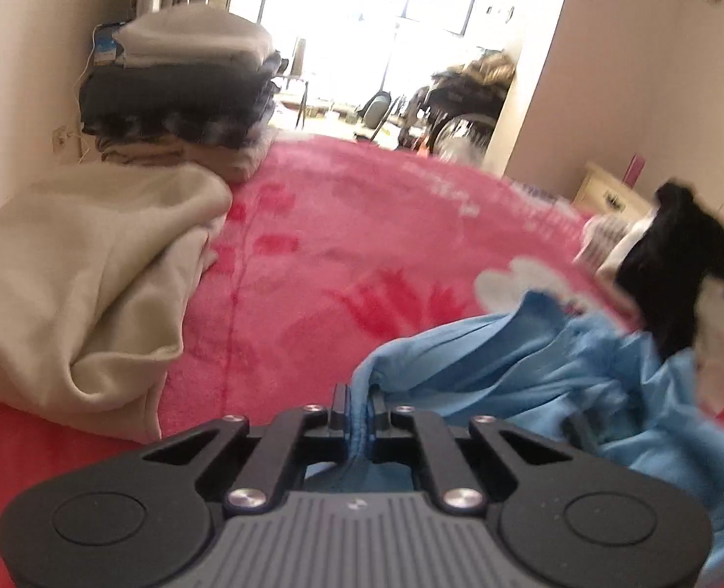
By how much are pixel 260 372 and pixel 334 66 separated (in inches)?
123.00

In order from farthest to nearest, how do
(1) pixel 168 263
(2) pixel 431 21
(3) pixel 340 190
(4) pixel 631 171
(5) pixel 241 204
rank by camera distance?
(2) pixel 431 21, (4) pixel 631 171, (3) pixel 340 190, (5) pixel 241 204, (1) pixel 168 263

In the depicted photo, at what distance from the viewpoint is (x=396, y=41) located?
8.335ft

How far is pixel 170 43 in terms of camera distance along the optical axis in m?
0.36

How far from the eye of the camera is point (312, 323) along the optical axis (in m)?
0.28

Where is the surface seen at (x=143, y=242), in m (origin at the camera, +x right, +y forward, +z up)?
(-0.148, 0.217, 0.036)

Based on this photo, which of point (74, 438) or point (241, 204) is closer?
point (74, 438)

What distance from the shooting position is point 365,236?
16.41 inches

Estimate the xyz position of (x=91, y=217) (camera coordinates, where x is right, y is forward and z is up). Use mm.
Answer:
(-219, 237, 66)

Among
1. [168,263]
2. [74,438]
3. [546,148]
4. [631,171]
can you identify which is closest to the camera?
[74,438]

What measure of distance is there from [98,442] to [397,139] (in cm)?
234.9

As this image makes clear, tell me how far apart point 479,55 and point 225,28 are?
72.48 inches

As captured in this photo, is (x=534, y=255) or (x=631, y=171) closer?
(x=534, y=255)

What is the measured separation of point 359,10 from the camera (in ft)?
7.80

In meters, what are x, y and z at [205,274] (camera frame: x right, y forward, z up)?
(-0.135, 0.298, 0.017)

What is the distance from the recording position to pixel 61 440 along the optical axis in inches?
5.91

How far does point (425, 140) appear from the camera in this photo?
2.08 m

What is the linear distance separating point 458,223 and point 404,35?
2884mm

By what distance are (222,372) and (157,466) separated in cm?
17.3

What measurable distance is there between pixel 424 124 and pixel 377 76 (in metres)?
1.03

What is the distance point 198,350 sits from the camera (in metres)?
0.23

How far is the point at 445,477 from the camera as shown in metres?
0.07

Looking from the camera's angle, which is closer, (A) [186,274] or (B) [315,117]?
(A) [186,274]
